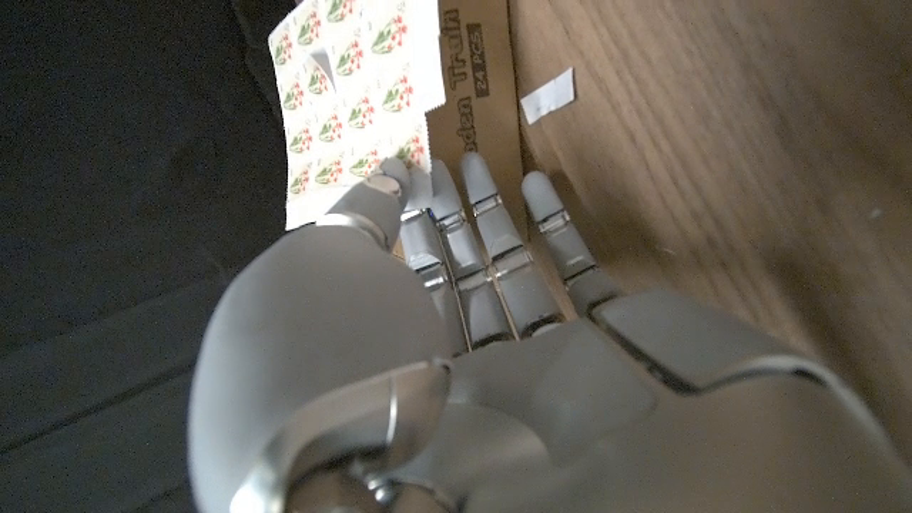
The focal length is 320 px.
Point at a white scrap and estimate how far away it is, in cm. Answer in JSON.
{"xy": [546, 97], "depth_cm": 16.0}
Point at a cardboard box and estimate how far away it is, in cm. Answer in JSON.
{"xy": [490, 64], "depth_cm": 16.7}
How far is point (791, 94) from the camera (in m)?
0.09
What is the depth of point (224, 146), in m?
0.43
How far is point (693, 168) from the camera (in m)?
0.12
